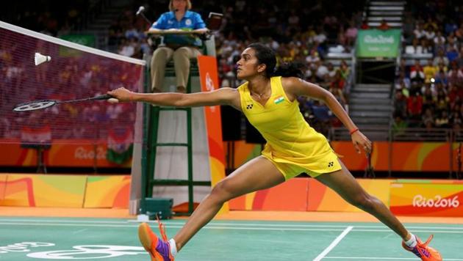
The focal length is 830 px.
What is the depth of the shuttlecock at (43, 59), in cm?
802.3
